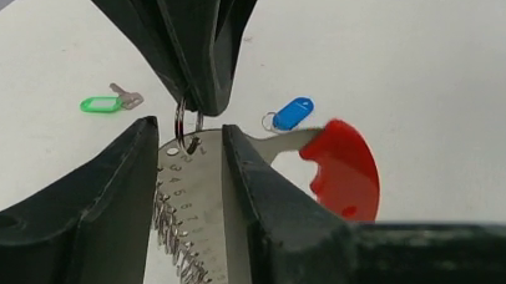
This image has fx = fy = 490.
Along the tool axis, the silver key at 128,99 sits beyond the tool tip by 9.3 inches.
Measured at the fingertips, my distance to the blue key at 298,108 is 13.7 inches.
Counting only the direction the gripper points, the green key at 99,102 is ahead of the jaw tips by 9.2 inches.
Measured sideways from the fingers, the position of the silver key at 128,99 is 3.1 inches left.
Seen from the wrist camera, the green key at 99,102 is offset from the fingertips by 4.4 inches left.
